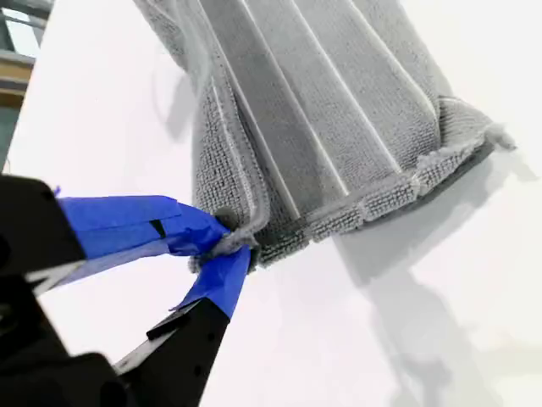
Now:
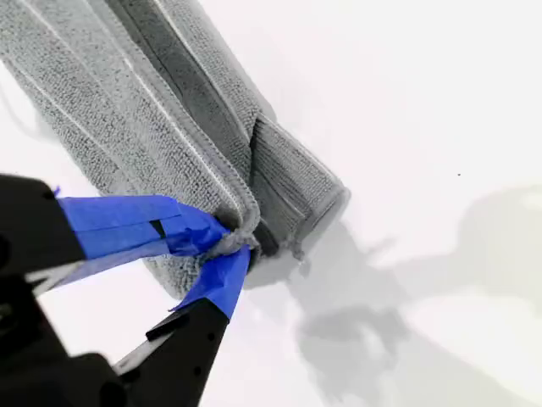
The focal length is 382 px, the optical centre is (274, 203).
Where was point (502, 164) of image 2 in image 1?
out of view
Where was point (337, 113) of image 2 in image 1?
[481, 99]
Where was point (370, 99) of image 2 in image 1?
[519, 89]
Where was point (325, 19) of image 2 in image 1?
[488, 12]
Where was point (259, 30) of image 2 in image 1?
[418, 17]
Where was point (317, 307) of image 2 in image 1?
[413, 290]
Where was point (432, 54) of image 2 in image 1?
out of view
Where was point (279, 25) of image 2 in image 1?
[440, 14]
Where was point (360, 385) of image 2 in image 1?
[441, 378]
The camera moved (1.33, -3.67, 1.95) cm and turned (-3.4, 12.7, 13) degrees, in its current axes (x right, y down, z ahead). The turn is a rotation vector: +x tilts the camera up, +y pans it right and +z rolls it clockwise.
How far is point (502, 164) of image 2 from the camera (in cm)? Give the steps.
Same point in image 1: out of view, so can't triangulate
Estimated depth: about 15.5 cm
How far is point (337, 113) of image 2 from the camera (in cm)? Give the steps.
Same point in image 1: (481, 99)
Lens distortion: small
Without the rotation = (481, 99) rotated by (3.4, -12.7, -13) degrees = (357, 52)
Parallax in y = 52 - 113 = -61 px
Pixels from centre = 52 - 203 = -151 px
Depth = (focal length * move down - pixels from centre * move ahead) / parallax = (382 * (-3.67) - (-151) * 1.95) / (-61) = (-1401.94 - (-294.45)) / (-61) = -1107.49 / (-61) = 18.2 cm
